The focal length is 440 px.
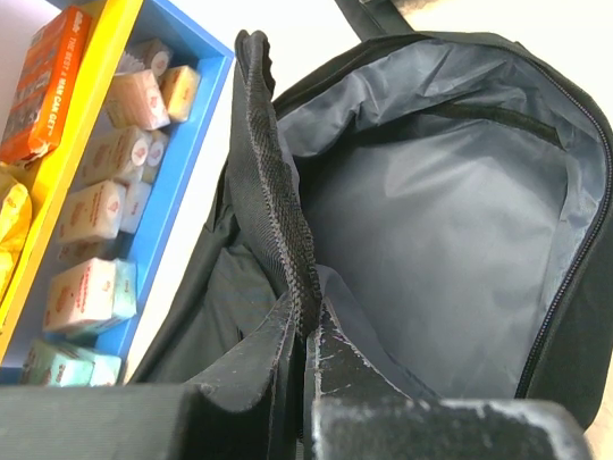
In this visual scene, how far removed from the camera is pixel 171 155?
594 millimetres

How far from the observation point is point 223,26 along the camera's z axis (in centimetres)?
63.0

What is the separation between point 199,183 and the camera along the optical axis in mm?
559

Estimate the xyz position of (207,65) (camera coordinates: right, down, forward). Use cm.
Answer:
(-13.2, -22.1, 60.0)

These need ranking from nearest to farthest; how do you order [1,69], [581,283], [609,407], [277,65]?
1. [581,283]
2. [609,407]
3. [277,65]
4. [1,69]

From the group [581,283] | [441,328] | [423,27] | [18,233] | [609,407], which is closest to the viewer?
[581,283]

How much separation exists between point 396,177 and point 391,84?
0.07 meters

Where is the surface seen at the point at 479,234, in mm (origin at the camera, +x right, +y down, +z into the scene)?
(123, 3, 306)

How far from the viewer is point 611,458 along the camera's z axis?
23.9cm

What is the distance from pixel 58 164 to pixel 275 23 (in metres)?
0.30

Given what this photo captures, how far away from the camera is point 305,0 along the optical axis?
52.9 cm

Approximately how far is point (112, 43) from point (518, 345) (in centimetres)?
48.3

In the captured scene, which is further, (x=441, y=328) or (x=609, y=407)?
(x=441, y=328)

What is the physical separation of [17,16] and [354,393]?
2.324 feet

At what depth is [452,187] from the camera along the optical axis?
32.4 cm

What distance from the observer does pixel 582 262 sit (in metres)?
0.21

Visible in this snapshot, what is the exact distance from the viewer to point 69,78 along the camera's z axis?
0.50 metres

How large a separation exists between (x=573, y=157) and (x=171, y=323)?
1.045 feet

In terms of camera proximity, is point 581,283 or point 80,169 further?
point 80,169

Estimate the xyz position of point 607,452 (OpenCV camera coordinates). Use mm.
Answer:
(173, 128, 241)

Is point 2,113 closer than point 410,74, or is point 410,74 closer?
point 410,74

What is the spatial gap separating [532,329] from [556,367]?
0.211 ft

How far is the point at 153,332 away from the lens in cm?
53.1
